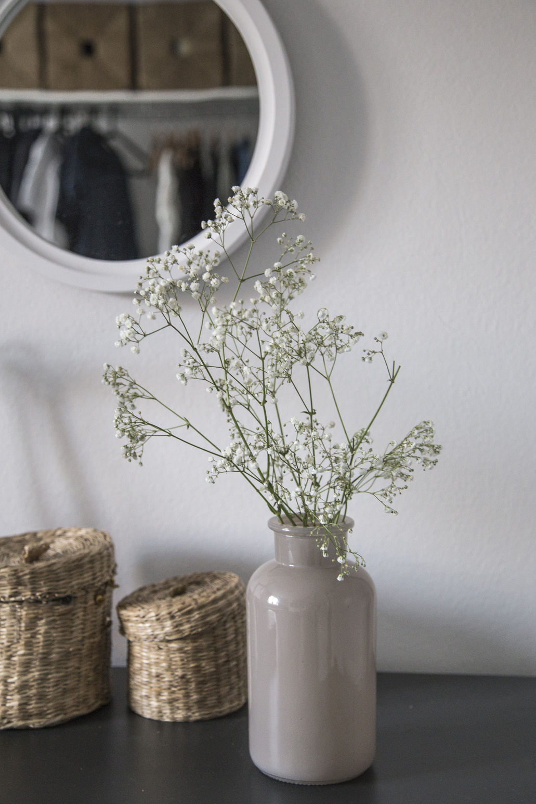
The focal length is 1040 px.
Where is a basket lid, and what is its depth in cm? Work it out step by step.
Position in the image: (180, 605)
Endpoints: (120, 621), (244, 587)
Size in the image = sqrt((244 - 120)**2 + (621 - 587)**2) = 129 px
Actual size ~ 12.1 cm
Distance from the camera = focal length * actual size / size in the image = 1040 * 12.1 / 129 = 97.6 cm
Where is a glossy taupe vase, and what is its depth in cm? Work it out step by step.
Position in the image: (309, 664)
Endpoints: (304, 529), (316, 782)
Size in the image = sqrt((316 - 304)**2 + (782 - 529)**2) = 253 px
Actual size ~ 21.3 cm
Distance from the camera = focal length * actual size / size in the image = 1040 * 21.3 / 253 = 87.6 cm
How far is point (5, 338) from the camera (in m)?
1.12
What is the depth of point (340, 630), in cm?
86.3
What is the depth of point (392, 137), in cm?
105.3
